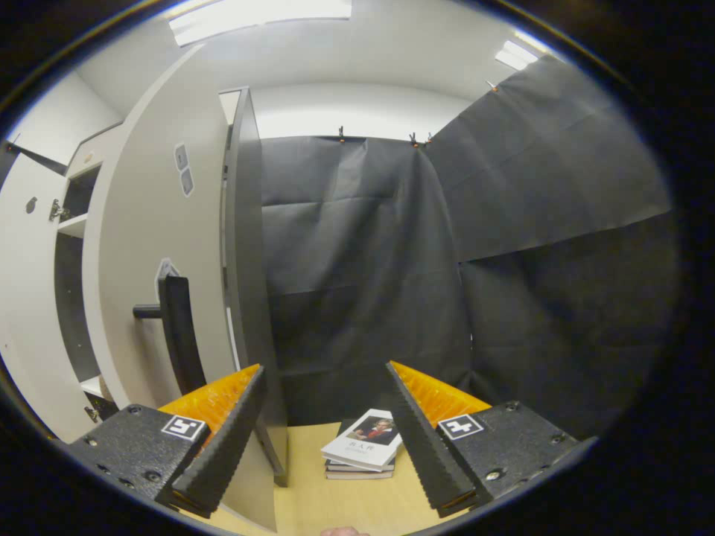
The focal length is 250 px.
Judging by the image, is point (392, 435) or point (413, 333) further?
point (413, 333)

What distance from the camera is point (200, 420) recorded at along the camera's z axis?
2.52 inches

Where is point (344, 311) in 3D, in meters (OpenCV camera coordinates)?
(-0.047, 0.188, 0.894)

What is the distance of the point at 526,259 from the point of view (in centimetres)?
70.5

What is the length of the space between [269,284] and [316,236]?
268 millimetres

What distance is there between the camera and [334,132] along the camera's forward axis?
3.215 ft

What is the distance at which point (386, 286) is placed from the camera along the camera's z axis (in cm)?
93.7

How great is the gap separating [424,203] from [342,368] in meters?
0.864

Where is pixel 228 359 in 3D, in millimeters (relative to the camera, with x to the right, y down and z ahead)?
(-182, 152, 284)

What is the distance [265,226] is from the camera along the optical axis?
0.835 m

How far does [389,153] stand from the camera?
1013mm

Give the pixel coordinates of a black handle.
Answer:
(176,331)

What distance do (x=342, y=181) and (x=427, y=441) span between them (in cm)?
100.6

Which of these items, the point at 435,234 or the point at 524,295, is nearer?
the point at 524,295

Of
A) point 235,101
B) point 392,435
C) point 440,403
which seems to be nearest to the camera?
point 440,403

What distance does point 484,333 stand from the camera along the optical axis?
0.896m

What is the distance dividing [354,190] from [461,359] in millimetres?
963

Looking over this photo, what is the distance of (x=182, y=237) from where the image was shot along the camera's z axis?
0.200 metres
